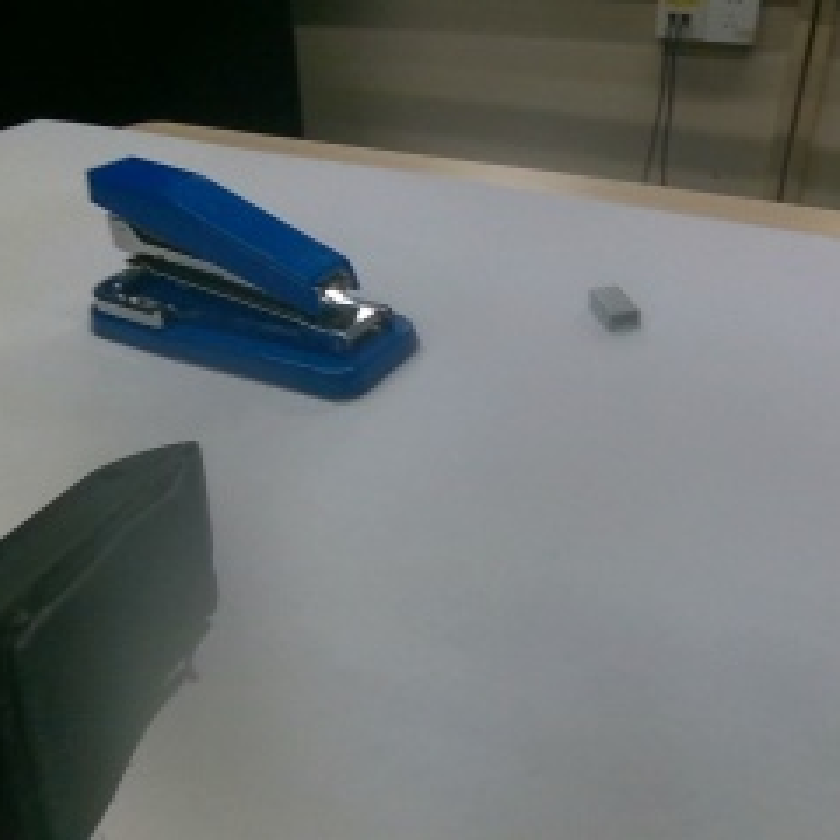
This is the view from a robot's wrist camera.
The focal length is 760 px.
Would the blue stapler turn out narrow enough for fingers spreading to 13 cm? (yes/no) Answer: yes
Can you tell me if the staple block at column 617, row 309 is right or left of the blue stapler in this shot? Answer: right
